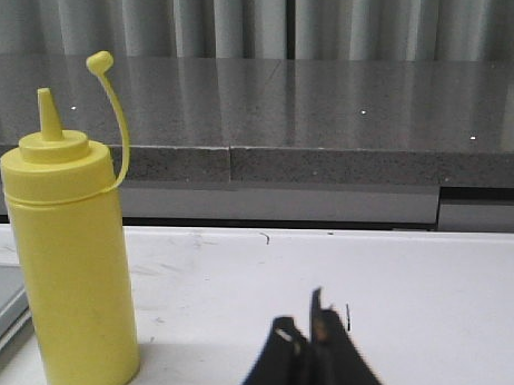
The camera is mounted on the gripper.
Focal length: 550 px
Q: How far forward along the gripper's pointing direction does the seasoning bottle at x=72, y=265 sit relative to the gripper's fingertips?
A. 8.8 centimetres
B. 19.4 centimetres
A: B.
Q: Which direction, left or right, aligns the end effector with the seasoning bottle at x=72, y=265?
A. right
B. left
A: B.
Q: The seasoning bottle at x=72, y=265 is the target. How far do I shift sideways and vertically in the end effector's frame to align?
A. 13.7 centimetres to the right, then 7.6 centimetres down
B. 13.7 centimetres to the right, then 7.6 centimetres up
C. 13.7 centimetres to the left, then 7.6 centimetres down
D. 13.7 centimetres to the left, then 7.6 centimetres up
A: C.
